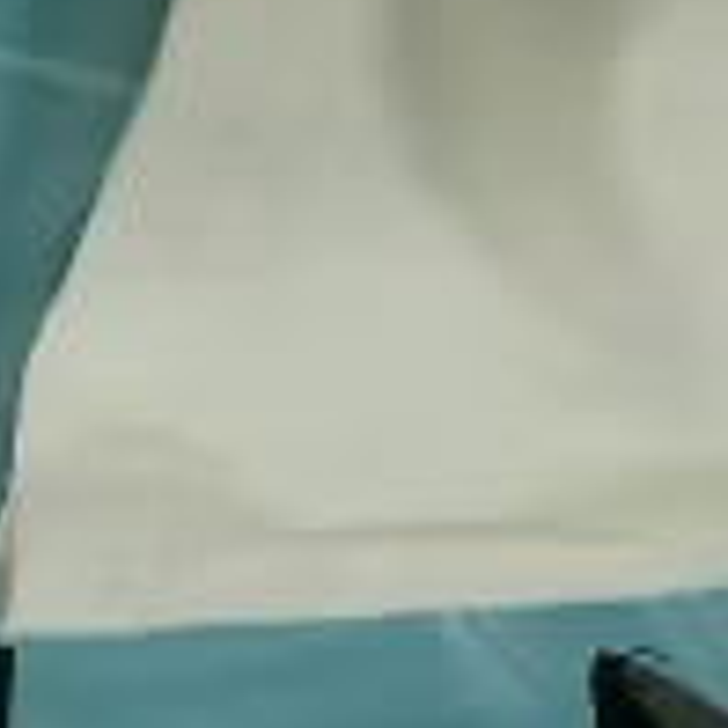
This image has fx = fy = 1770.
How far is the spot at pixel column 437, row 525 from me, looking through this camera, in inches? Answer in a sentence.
That's 10 in.
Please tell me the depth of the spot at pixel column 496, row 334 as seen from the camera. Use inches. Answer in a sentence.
Its depth is about 9 in.
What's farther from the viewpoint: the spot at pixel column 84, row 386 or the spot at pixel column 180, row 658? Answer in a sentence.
It would be the spot at pixel column 180, row 658.
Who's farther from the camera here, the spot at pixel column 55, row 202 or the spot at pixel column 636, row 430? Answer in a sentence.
The spot at pixel column 636, row 430 lies farther out.
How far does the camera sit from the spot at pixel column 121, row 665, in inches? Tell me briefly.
10 in, roughly.
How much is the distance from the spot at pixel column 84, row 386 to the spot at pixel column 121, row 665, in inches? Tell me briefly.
About 2 in.
